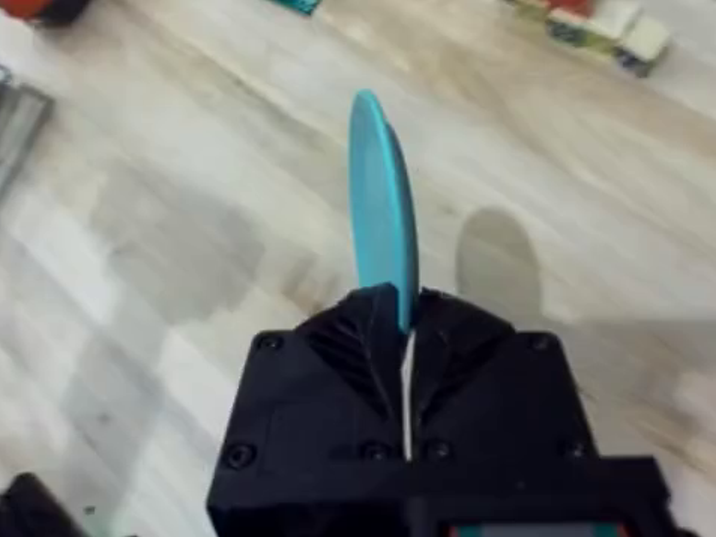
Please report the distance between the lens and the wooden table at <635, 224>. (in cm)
41.2cm
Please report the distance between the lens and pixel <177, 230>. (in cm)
55.3cm
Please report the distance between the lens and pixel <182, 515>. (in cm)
50.5cm
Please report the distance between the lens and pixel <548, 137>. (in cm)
44.4cm
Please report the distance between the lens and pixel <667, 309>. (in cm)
39.7cm
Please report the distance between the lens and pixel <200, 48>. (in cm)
57.8cm
